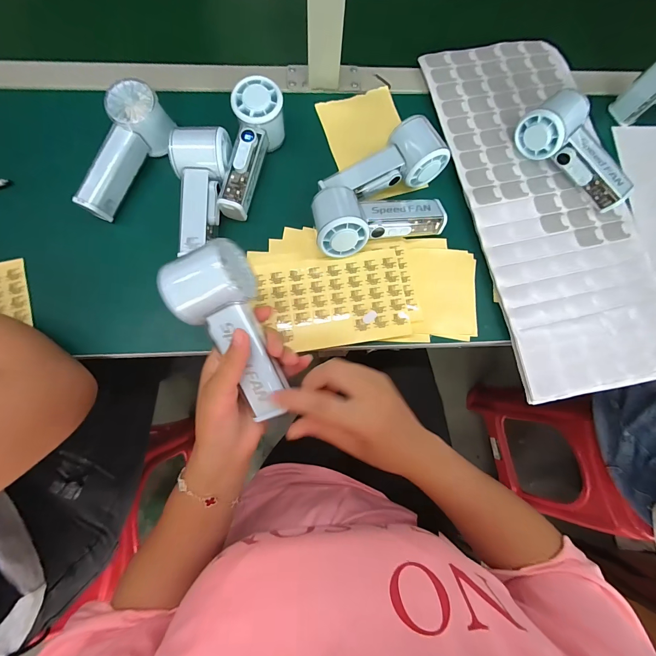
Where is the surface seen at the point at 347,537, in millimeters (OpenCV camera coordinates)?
(17, 179, 274)

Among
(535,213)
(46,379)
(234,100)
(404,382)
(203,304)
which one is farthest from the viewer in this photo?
(404,382)

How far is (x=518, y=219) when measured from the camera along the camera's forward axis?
39.9cm

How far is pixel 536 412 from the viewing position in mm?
801

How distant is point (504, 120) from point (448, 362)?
764mm

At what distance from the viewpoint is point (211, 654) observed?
0.20 m

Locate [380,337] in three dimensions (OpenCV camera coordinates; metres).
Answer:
(0.059, 0.011, 0.364)

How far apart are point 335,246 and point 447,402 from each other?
0.92 metres

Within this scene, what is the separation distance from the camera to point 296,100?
0.43 metres

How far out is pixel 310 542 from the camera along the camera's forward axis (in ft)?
0.89

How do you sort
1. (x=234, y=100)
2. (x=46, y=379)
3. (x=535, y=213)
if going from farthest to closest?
(x=535, y=213) → (x=234, y=100) → (x=46, y=379)

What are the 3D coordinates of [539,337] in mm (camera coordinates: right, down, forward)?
(244, 11, 370)

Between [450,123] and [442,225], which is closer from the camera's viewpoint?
[442,225]

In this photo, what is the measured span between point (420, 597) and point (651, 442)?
56.7 centimetres

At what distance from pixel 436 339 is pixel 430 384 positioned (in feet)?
0.56

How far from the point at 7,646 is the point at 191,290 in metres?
0.49

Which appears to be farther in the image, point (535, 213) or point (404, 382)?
point (404, 382)

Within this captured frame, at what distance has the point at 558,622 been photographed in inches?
9.57

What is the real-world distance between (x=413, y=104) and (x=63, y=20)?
2.778 feet

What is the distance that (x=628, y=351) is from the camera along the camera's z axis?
0.38 metres

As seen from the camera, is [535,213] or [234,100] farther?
[535,213]

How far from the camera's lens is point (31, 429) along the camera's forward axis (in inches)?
11.03

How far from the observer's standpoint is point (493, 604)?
22.7cm
